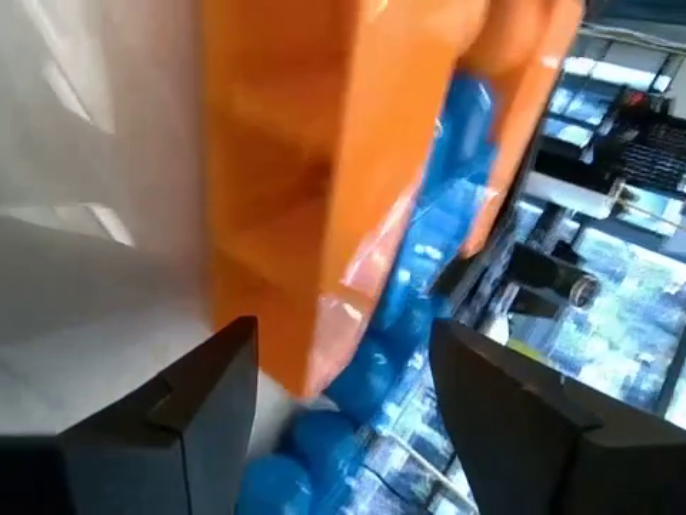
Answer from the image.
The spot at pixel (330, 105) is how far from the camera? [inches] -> 3.0 in
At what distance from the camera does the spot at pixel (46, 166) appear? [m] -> 0.065 m
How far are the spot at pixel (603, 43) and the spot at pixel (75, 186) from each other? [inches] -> 182.1 in
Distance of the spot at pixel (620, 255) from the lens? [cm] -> 316.0 cm
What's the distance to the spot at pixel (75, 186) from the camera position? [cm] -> 7.0 cm
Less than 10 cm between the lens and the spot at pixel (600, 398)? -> yes
